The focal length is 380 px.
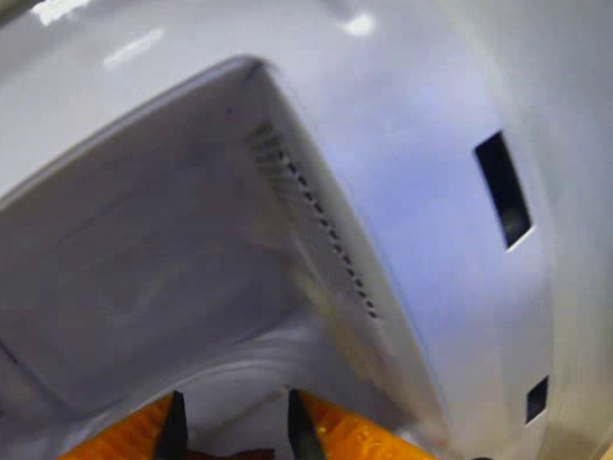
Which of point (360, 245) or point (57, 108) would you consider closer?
point (57, 108)

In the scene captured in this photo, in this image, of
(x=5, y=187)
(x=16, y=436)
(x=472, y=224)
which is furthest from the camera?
(x=16, y=436)

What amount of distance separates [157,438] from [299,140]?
0.11 metres

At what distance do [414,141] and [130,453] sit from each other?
0.380 ft

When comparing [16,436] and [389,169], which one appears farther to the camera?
[16,436]

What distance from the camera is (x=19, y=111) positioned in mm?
35

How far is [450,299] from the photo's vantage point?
6.2 cm

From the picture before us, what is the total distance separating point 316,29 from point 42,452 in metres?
0.36

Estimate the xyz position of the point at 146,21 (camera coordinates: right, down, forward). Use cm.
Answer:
(-1.9, -3.2, 3.8)

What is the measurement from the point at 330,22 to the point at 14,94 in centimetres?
4.5

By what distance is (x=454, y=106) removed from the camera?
0.05m

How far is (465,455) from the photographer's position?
87 mm

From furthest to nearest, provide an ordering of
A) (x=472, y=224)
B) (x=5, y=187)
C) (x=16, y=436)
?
(x=16, y=436), (x=472, y=224), (x=5, y=187)

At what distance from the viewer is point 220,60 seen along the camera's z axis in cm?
4.2

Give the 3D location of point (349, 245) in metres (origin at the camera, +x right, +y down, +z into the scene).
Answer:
(0.008, 0.003, 0.065)

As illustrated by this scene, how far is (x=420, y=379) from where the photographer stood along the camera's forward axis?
0.07m

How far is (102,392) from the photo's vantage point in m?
0.25

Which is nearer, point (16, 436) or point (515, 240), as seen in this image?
point (515, 240)

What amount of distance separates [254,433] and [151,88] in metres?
0.22

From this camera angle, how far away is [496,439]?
0.283 ft

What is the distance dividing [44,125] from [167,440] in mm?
110

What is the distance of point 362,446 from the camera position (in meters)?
0.09

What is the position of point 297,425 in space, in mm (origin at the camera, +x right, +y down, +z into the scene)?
(0, 76, 111)
